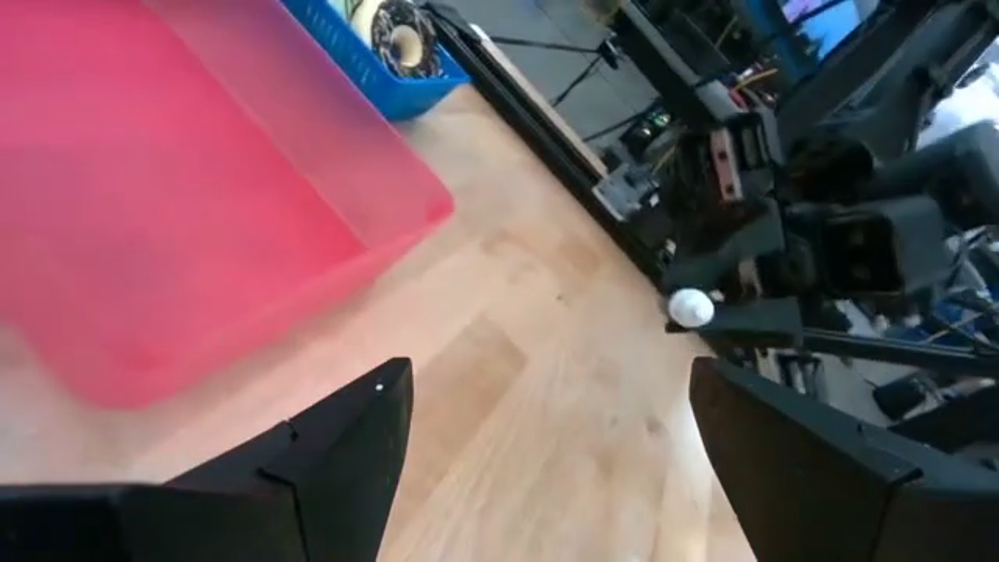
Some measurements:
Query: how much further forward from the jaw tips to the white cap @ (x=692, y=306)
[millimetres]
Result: Approx. 127mm.
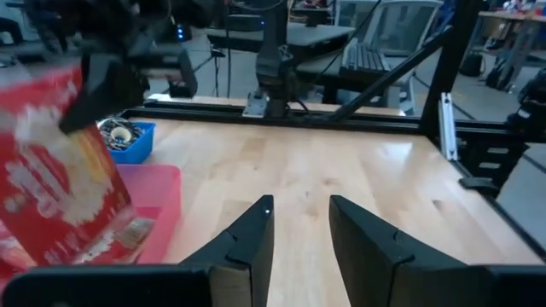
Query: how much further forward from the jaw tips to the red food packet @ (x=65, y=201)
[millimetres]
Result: Approx. 124mm.
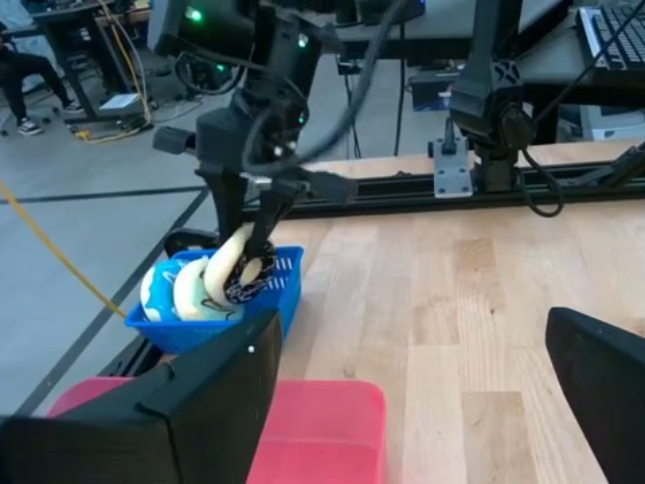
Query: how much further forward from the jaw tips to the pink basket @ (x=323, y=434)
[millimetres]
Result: Approx. 174mm.
